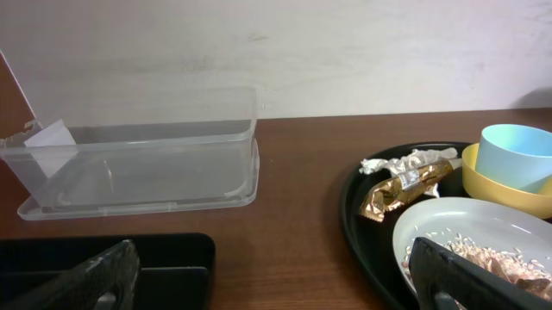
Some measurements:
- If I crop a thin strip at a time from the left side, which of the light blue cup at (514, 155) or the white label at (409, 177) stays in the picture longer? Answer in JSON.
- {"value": "the light blue cup"}
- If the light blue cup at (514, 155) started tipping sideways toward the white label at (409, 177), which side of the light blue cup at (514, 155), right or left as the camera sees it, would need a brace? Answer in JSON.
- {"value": "left"}
